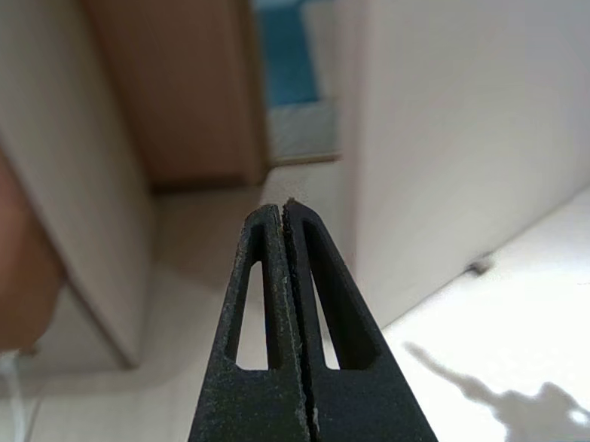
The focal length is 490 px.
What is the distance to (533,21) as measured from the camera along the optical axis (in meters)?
0.643

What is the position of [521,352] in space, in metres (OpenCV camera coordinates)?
(0.395, 0.234, 0.915)

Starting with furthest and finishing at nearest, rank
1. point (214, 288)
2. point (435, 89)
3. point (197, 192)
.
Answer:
point (197, 192) → point (214, 288) → point (435, 89)

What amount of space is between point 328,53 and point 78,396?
1314 mm

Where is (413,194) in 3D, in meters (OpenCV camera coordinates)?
(0.160, -0.036, 0.716)

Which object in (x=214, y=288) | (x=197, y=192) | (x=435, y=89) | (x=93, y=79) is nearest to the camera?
(x=435, y=89)

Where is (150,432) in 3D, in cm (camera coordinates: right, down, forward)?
(-26.2, 38.0, 84.0)

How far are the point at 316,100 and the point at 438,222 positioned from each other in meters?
0.811

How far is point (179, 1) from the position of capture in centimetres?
91.0

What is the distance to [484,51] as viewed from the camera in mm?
619

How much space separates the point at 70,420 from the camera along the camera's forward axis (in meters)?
0.855

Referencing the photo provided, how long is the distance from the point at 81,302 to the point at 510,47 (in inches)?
27.66

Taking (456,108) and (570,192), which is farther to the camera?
(570,192)

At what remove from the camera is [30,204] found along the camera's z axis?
2.030ft

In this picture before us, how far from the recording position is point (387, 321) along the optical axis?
37.19 inches

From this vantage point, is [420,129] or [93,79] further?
[93,79]

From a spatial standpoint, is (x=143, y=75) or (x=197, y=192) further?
(x=197, y=192)

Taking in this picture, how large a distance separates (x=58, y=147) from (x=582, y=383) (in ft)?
3.061

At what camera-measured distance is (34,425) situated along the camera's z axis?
33.37 inches

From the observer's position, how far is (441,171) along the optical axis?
2.383 ft

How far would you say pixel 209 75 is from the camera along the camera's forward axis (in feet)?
3.379

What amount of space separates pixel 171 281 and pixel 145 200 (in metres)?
0.199

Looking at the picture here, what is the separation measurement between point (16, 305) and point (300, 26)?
150.0cm
